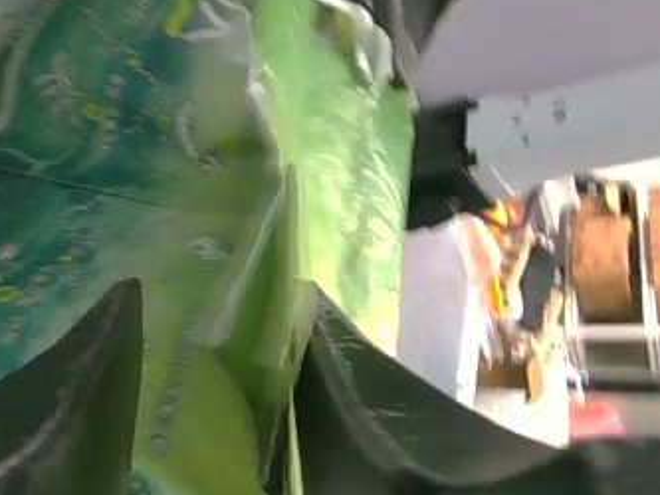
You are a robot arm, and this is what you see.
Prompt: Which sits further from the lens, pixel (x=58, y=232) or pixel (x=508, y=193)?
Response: pixel (x=508, y=193)

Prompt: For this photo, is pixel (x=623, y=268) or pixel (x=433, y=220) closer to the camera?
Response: pixel (x=433, y=220)

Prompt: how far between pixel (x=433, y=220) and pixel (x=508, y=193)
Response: 6.2 cm

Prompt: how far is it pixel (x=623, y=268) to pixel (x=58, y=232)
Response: 490.5 cm

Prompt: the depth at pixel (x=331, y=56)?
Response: 19.9 cm

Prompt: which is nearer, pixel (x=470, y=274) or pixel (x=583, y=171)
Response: pixel (x=583, y=171)

